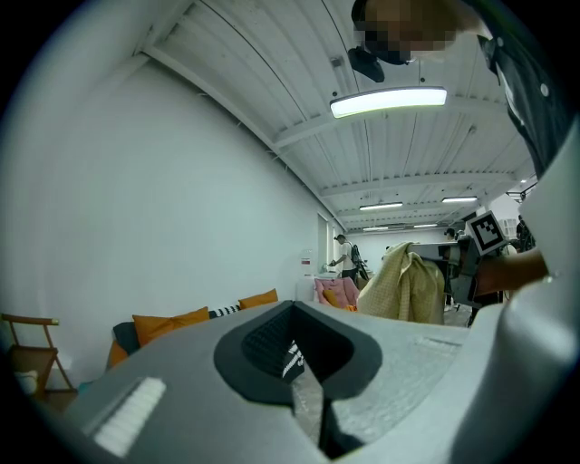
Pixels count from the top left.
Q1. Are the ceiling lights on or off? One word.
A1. On

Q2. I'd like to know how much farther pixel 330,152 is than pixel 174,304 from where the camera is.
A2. roughly 1.36 metres

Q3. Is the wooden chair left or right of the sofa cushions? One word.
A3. Left

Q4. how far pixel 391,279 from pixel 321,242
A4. roughly 3.95 metres

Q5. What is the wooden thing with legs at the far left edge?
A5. It is a wooden chair.

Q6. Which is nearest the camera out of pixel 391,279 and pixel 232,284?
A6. pixel 391,279

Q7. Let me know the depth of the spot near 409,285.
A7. roughly 0.20 metres

